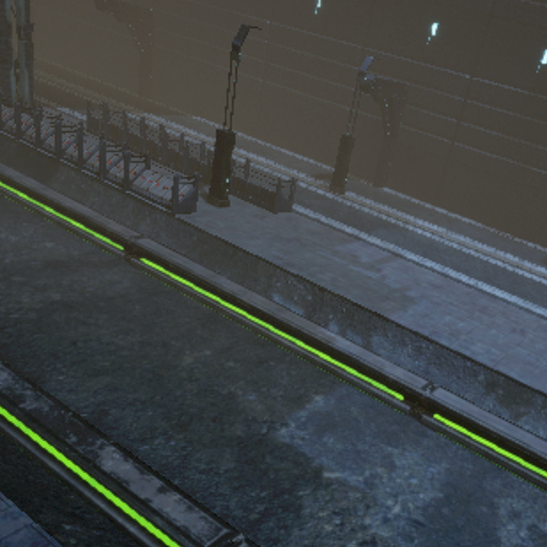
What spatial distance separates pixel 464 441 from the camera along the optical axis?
11.6 meters

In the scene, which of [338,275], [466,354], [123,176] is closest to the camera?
[466,354]

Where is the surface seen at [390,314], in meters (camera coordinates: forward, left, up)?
(15.14, -3.20, -1.14)

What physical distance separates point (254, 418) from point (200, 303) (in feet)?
17.7

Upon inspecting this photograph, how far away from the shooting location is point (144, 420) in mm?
11045

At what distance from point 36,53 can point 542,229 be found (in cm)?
3882

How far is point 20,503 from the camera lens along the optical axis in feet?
26.4

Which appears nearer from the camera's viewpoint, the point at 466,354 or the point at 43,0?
the point at 466,354

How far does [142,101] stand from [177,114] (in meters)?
2.79

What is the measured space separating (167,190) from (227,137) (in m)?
2.67

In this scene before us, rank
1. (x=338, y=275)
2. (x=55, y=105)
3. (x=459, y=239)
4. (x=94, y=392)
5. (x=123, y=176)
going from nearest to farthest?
(x=94, y=392), (x=338, y=275), (x=123, y=176), (x=459, y=239), (x=55, y=105)

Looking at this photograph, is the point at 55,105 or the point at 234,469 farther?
the point at 55,105

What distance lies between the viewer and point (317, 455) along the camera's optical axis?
1072 cm

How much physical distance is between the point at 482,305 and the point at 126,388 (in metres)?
10.9

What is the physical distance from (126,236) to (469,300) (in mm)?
10549

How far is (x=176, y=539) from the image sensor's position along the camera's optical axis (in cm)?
758

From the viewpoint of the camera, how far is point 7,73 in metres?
26.0

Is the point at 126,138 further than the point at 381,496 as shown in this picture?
Yes

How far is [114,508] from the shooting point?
8.56 metres

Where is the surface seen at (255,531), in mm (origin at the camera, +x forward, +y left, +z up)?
(8679, 298, -4179)

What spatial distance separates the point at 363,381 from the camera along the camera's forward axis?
43.6ft

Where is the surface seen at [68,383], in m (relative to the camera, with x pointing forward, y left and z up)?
(11.85, 4.04, -2.29)

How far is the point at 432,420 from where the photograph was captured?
12.1 metres
